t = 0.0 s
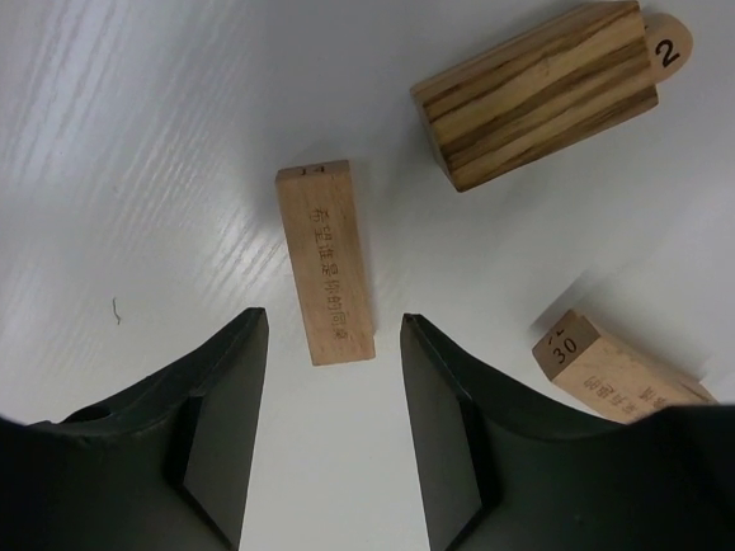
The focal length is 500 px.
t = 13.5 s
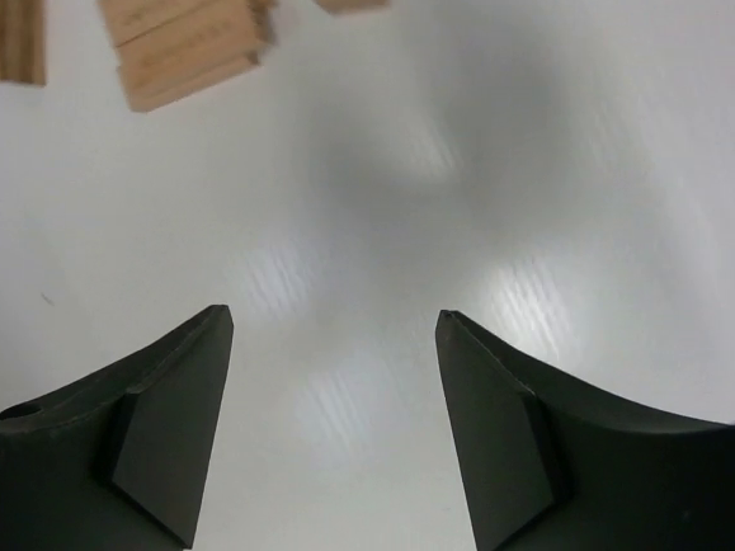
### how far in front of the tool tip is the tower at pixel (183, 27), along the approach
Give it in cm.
around 15.2 cm

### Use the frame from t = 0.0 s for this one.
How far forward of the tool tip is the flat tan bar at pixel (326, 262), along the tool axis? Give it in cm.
around 2.9 cm

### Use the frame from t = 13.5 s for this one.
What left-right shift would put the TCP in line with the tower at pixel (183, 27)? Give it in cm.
left 6.8 cm

